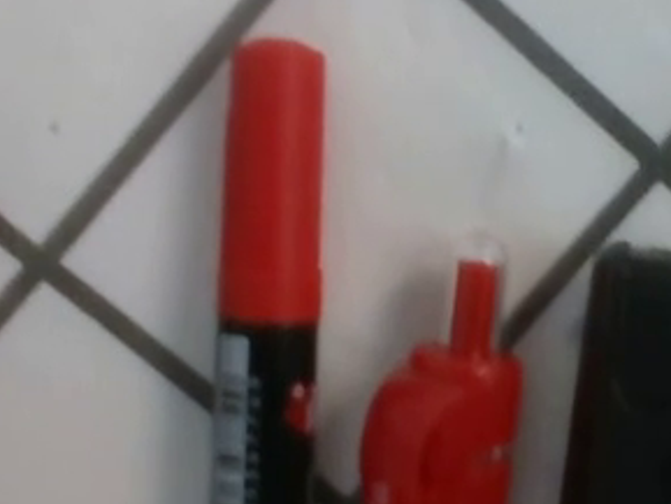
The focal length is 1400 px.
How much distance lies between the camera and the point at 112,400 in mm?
146

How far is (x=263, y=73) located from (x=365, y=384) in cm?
3.2

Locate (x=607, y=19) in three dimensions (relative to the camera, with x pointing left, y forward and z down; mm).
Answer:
(-26, 135, -22)

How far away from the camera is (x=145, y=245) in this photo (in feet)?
0.47

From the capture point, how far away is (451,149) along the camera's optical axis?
13.8cm

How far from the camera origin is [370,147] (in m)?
0.14

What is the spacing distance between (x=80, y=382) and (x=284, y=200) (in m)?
0.03

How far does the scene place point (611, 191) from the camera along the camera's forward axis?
13.6 centimetres

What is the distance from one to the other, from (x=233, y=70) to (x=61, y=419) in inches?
1.59

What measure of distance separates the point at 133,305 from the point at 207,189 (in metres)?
0.01

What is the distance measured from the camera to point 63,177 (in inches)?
5.68

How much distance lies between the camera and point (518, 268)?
13.8cm

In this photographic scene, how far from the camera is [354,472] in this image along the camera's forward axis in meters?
0.14

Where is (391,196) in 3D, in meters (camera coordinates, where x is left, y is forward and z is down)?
(-0.005, 0.139, -0.005)

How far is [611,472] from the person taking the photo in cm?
12.6

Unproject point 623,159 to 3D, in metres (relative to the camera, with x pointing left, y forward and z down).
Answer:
(-0.028, 0.135, -0.009)
